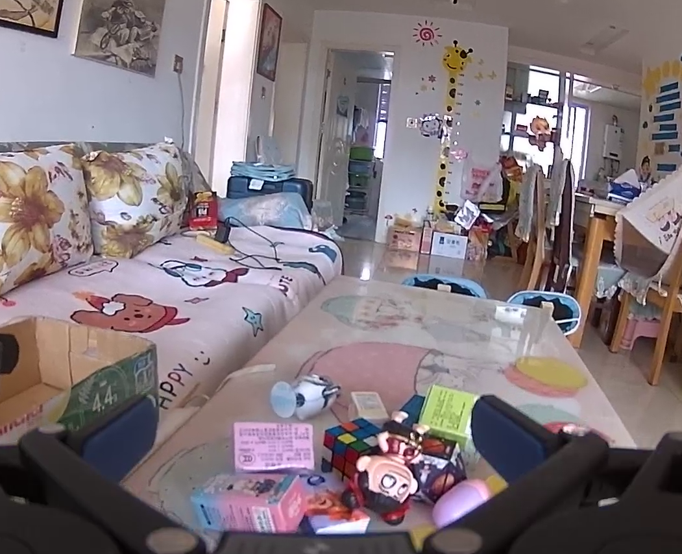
Q: How far is point (x=680, y=205) beyond the empty cardboard box near (x=60, y=370) as seen from the camera, in mm?
A: Around 1129 mm, I think.
Q: How far is the green box near (x=449, y=409) beyond the pink carton near (x=254, y=503) as seen from the camera, in mm?
A: Around 132 mm, I think.
Q: How far is the white-blue toy near (x=306, y=394) beyond the pink card near (x=274, y=446) as seen from the camera, in mm?
A: Around 154 mm, I think.
Q: How far is point (x=455, y=250) beyond the cartoon figurine near (x=394, y=474) as seen from the camera, in mm?
A: Around 3936 mm, I think.
